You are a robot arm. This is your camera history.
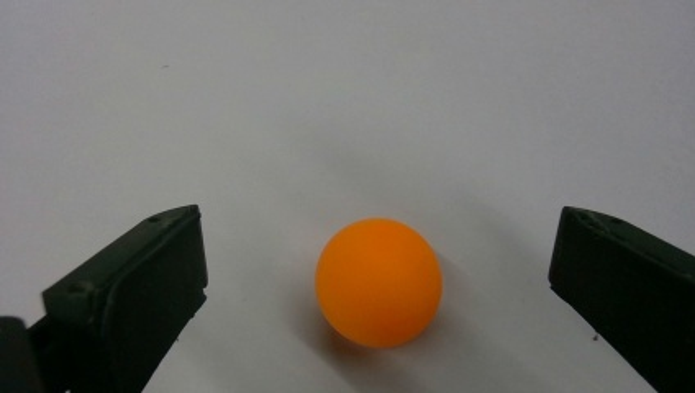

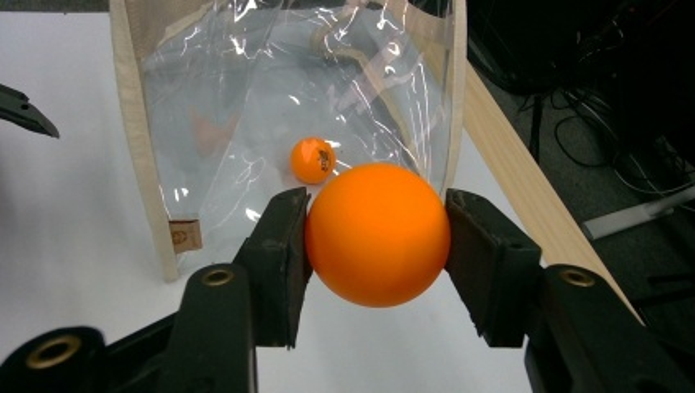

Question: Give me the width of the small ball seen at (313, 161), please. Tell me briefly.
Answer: Close to 3.8cm.

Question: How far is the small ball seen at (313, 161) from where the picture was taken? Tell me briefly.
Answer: Around 30.2cm.

